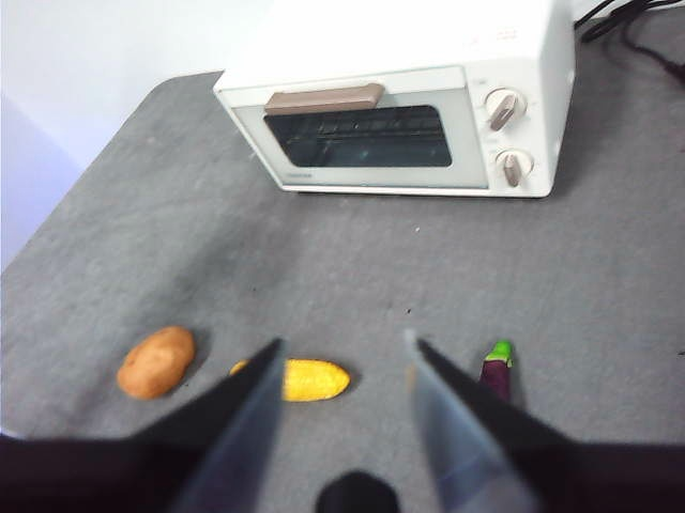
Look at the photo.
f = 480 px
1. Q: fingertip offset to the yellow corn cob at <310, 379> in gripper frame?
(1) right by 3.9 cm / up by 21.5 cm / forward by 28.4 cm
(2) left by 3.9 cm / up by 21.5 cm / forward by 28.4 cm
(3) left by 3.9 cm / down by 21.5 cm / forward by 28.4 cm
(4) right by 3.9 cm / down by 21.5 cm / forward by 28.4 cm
3
